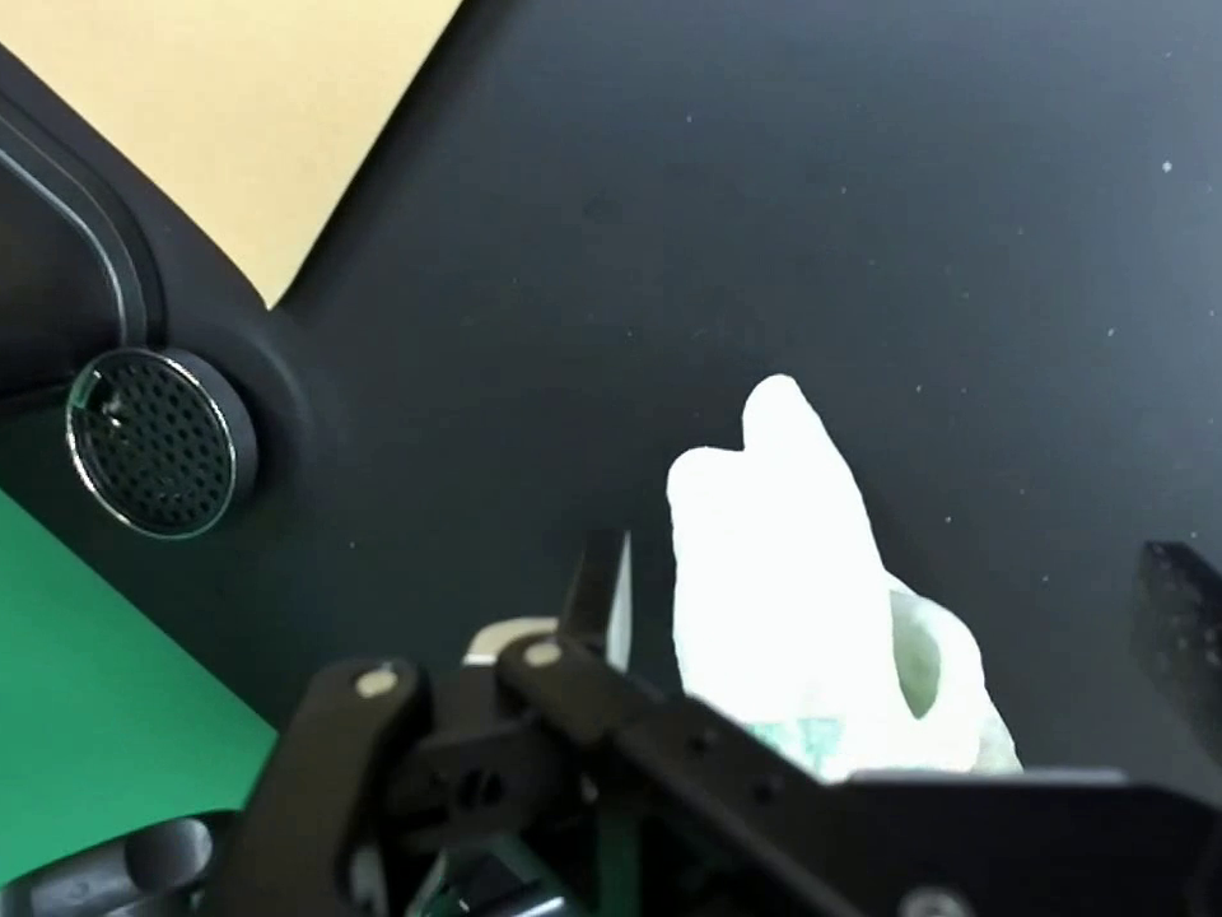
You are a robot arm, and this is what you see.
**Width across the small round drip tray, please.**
around 9.1 centimeters

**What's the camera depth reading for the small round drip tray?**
around 43.0 centimeters

